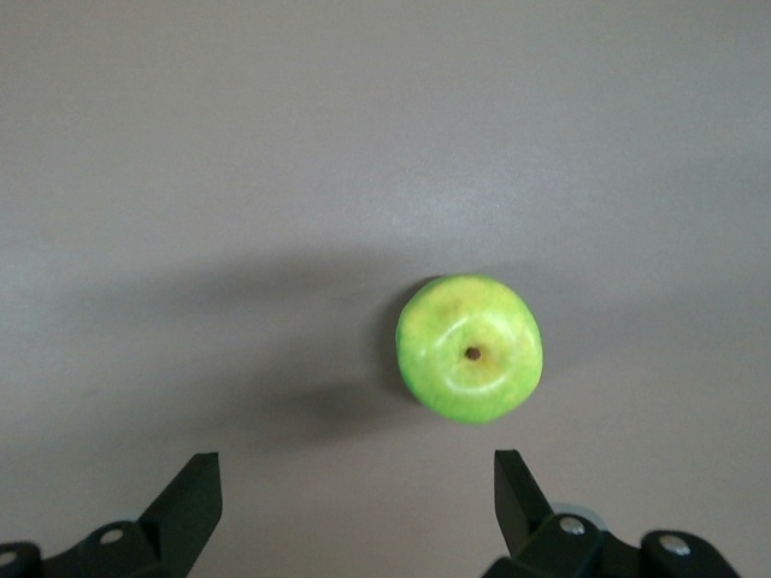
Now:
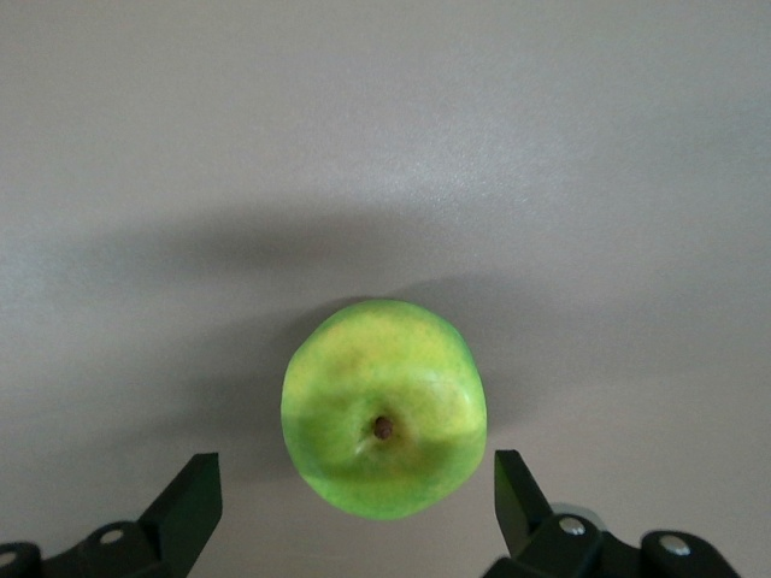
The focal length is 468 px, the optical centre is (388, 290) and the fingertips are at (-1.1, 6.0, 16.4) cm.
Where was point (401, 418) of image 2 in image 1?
[487, 345]
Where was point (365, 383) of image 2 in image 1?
[463, 320]
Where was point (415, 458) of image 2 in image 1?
[496, 373]
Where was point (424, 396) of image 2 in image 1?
[503, 330]
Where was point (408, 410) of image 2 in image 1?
[493, 339]
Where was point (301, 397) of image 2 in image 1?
[418, 331]
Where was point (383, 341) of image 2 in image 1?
[475, 293]
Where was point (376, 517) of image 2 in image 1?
[469, 418]
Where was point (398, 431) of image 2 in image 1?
[483, 356]
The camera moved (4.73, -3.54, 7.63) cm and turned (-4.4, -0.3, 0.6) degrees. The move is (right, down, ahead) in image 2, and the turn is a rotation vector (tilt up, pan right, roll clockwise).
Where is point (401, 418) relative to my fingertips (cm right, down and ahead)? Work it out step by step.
In image 1: (487, 345)
Lens distortion: small
Without the rotation = (487, 345) rotated by (4.4, 0.3, -0.6) degrees = (489, 308)
Disparity in y = 308 - 418 = -110 px
Pixels from centre = 308 - 290 = 18 px
Depth = (focal length * move down - pixels from centre * move ahead) / disparity = (468 * (-3.54) - 18 * 7.63) / (-110) = (-1656.72 - 137.34) / (-110) = -1794.06 / (-110) = 16.3 cm
Right of the camera = (x - centre x) * depth / focal length = (401 - 388) * 16.3 / 468 = 0.5 cm
Down from the camera = (y - centre y) * depth / focal length = (418 - 290) * 16.3 / 468 = 4.5 cm
Offset = (right, down, depth) - fingertips = (0.5, 4.5, 16.3) - (-1.1, 6.0, 16.4) = (1.6, -1.5, -0.1) cm
Between the fingers? maybe
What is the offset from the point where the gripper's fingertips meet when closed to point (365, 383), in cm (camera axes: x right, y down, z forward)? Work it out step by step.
In image 1: (463, 320)
Lens distortion: small
Without the rotation = (463, 320) rotated by (4.4, 0.3, -0.6) degrees = (465, 283)
Disparity in x = 465 - 365 = 100 px
Pixels from centre = 465 - 388 = 77 px
Depth = (focal length * move right - pixels from centre * move ahead) / disparity = (468 * 4.73 - 77 * 7.63) / 100 = (2213.64 - 587.51) / 100 = 1626.13 / 100 = 16.3 cm
Right of the camera = (x - centre x) * depth / focal length = (365 - 388) * 16.3 / 468 = -0.8 cm
Down from the camera = (y - centre y) * depth / focal length = (383 - 290) * 16.3 / 468 = 3.2 cm
Offset = (right, down, depth) - fingertips = (-0.8, 3.2, 16.3) - (-1.1, 6.0, 16.4) = (0.3, -2.8, -0.1) cm
Between the fingers? no
